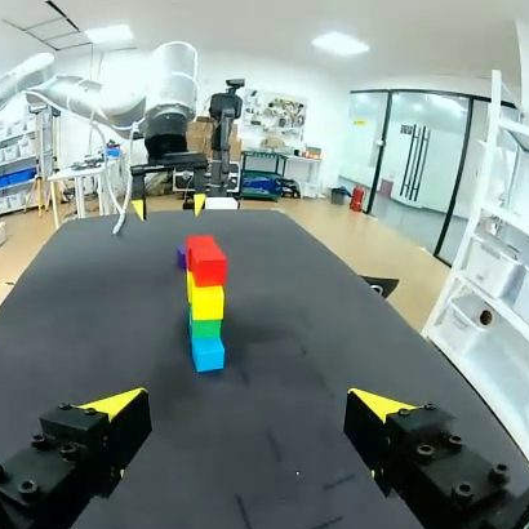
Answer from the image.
> What's the grasp width for the red cube located at (207, 265)?
A) 11 mm B) 61 mm C) 20 mm D) 35 mm
D)
> Give me the width of the yellow cube located at (207, 299), please.
A) 8 mm B) 31 mm C) 4 mm D) 16 mm
B)
> Give me the depth of the yellow cube located at (207, 299).
A) 129 mm B) 257 mm
B)
